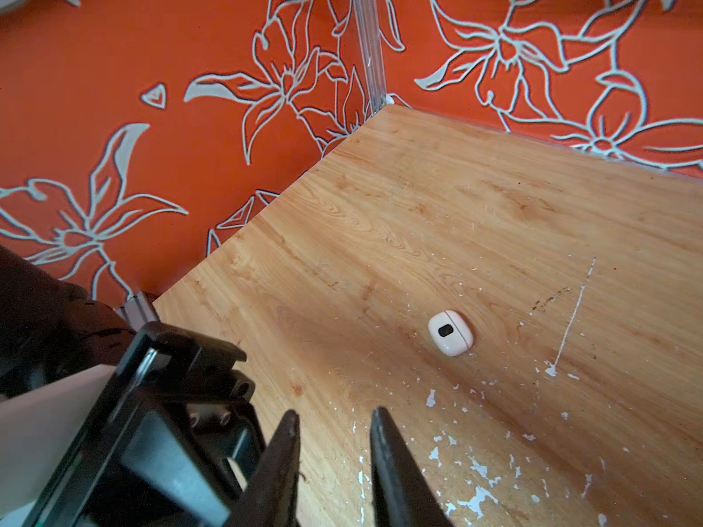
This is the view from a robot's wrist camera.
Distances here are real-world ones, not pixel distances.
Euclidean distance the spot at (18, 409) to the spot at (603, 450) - 0.44 m.
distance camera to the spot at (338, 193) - 0.62 m.
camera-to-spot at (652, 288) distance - 0.39 m.
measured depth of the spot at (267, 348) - 0.46 m.
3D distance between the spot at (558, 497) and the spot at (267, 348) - 0.37 m.
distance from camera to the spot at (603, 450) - 0.31 m.
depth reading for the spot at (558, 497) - 0.30 m.
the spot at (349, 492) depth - 0.34 m.
